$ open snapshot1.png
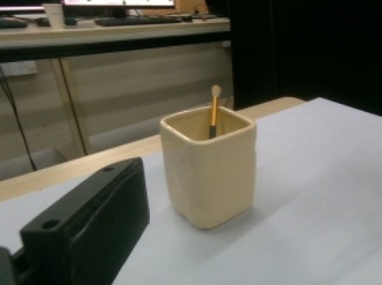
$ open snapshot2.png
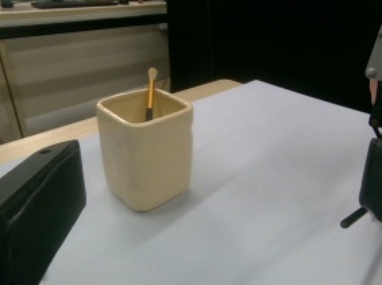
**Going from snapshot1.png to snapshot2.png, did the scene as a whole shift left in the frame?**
yes

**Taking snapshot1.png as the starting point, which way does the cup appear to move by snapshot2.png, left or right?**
left

